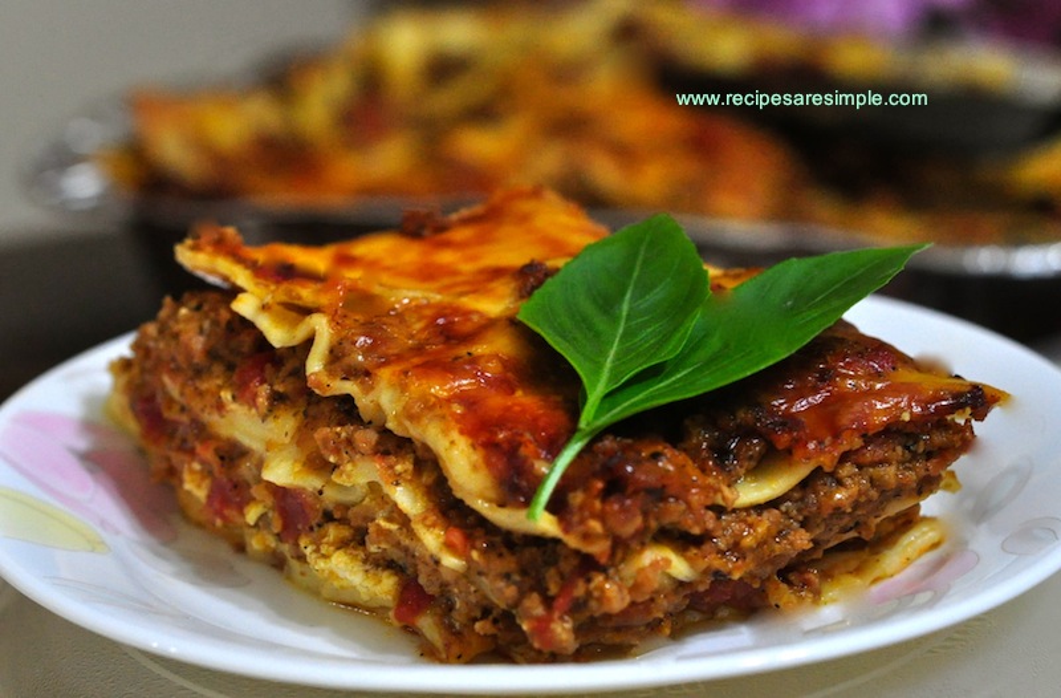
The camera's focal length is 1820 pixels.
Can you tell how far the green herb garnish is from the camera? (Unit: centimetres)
25.4 cm

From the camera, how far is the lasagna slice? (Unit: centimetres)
24.8 cm

